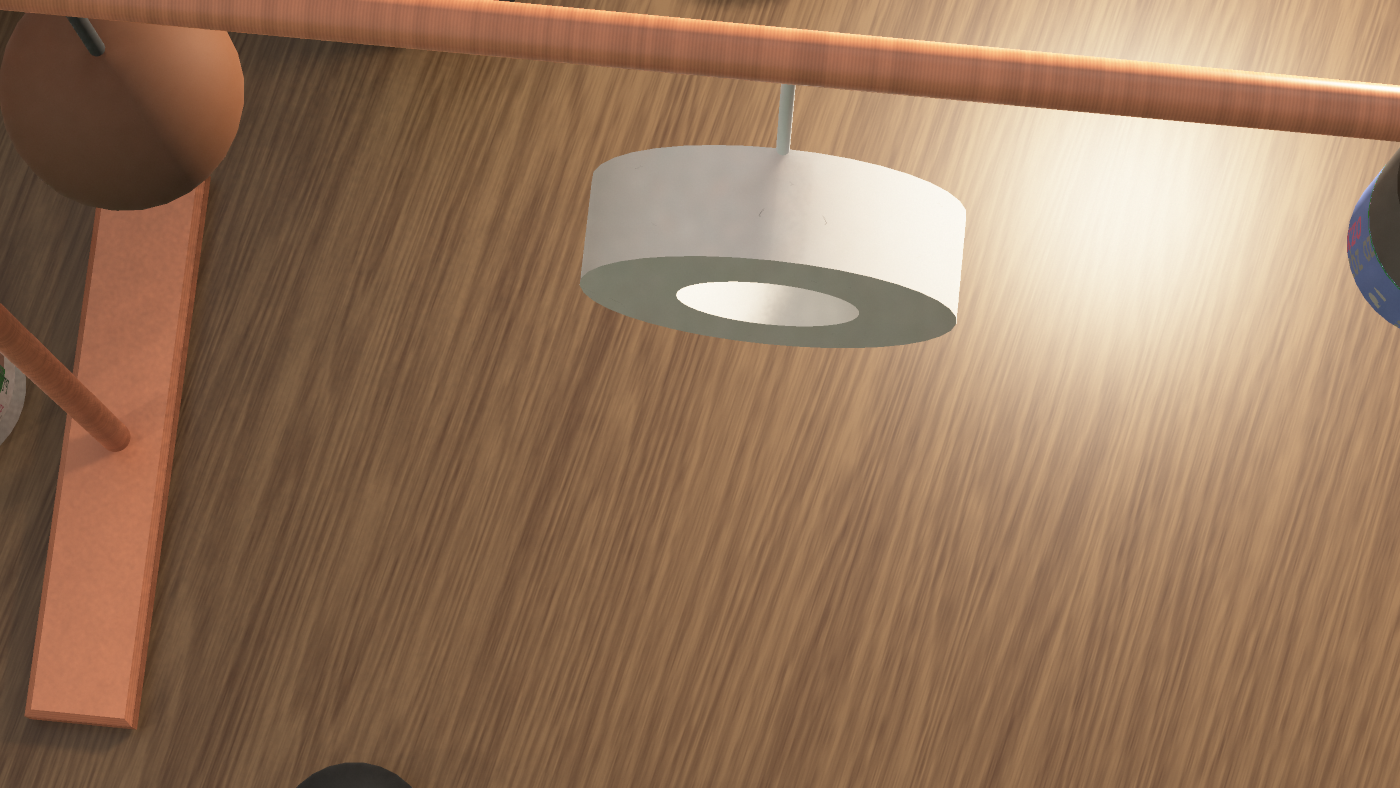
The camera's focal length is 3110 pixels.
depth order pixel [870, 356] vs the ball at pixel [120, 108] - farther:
Pixel [870, 356].
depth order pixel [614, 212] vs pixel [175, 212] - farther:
Pixel [175, 212].
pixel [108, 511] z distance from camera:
87 cm.
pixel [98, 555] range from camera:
87 cm.
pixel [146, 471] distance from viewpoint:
87 cm.
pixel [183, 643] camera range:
87 cm.
